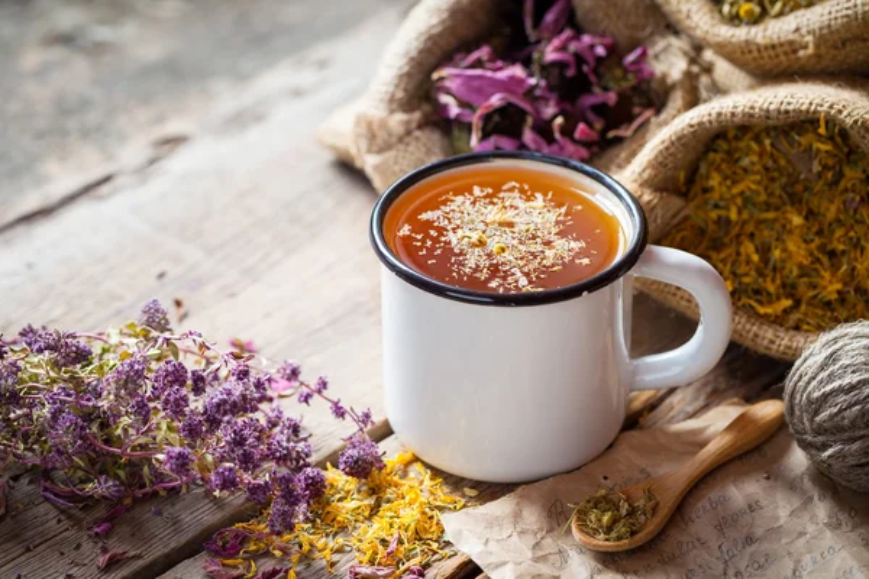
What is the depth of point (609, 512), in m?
0.447
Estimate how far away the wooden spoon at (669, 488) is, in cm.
46.5
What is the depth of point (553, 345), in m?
0.451
